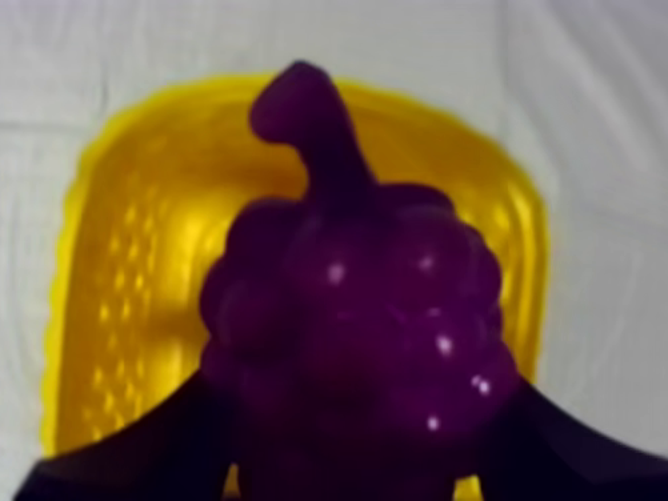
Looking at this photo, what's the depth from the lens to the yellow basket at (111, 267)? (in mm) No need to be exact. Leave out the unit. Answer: 174
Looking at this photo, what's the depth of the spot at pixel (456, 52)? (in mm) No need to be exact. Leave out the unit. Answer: 305
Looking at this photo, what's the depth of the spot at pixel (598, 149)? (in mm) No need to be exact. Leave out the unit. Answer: 317
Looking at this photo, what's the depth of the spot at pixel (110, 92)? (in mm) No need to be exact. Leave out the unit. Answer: 271
